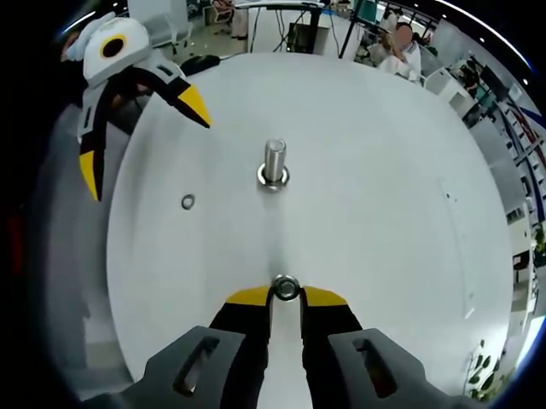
Prompt: Work out how far the spot at (190, 226) is from the camera's viewpoint. (Unit: cm) Round it. Leave out the unit.
Response: 19

Prompt: Work out how far the spot at (222, 142) is from the camera's viewpoint. (Unit: cm) Round it. Leave out the unit.
Response: 23

Prompt: Work out how far the spot at (342, 286) is from the camera's viewpoint. (Unit: cm) Round it. Leave out the unit.
Response: 18

Prompt: Work out how far the spot at (417, 198) is from the camera's viewpoint. (Unit: cm) Round it. Leave out the unit.
Response: 23

Prompt: Work out how far the spot at (153, 267) is from the camera's viewpoint. (Unit: cm) Round it. Leave out the unit.
Response: 17

